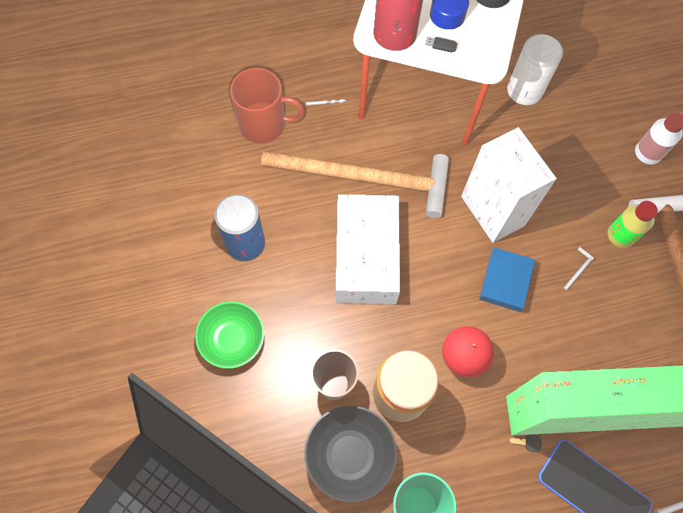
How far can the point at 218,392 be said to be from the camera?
1038mm

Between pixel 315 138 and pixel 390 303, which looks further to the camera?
pixel 315 138

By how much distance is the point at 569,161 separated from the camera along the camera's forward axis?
1.194m

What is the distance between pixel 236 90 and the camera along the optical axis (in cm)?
114.5

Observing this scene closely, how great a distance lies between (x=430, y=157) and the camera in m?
1.192

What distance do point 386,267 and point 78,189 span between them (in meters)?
0.550

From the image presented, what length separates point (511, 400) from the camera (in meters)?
1.016

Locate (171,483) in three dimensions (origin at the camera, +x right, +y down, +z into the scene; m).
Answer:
(-0.247, 0.329, 0.978)

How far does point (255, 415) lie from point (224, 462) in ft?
0.613

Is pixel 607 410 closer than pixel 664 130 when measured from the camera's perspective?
Yes

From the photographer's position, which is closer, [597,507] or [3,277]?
[597,507]

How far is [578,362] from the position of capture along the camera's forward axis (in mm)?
1065

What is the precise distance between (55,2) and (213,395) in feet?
2.721

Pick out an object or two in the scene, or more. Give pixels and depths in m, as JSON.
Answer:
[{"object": "cup", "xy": [334, 373], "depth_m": 1.048}, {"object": "bowl", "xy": [350, 454], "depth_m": 1.005}]

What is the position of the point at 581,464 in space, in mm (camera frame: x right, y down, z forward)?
(357, 308, 1001)

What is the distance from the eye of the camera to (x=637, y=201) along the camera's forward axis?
1.140 meters

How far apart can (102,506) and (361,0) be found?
3.284ft

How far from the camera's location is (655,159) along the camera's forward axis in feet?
3.859
